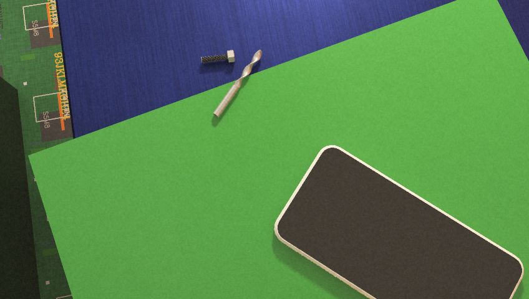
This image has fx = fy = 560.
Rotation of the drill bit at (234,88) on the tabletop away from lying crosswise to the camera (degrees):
57
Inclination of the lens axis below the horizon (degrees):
78
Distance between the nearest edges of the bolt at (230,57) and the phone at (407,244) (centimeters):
8.8
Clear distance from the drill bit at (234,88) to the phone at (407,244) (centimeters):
7.1
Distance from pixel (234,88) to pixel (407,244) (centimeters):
15.7
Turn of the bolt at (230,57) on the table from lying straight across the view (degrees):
9
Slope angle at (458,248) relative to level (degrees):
0
